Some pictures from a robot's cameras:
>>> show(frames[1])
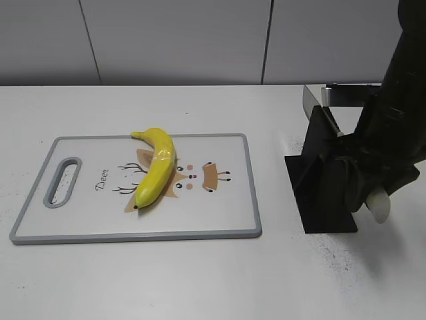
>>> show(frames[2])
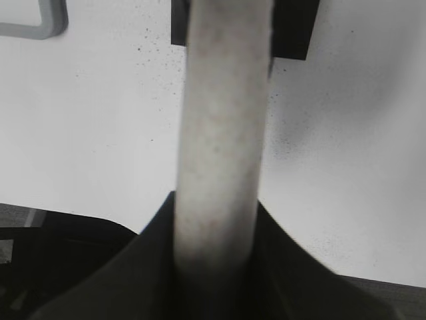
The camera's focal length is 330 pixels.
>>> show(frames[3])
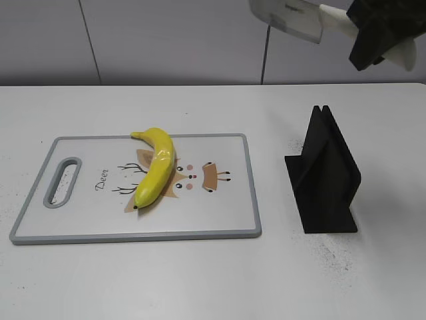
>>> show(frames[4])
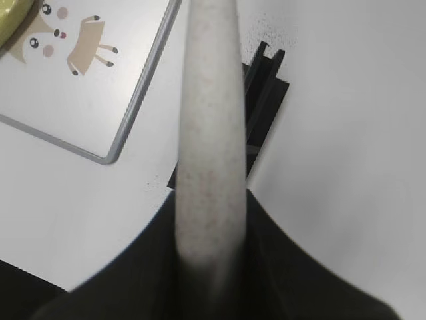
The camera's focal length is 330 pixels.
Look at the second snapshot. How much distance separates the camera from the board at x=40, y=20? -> ~7.5 inches
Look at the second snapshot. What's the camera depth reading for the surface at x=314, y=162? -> ~9.0 inches
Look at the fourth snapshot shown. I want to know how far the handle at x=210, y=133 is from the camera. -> ~3.4 inches
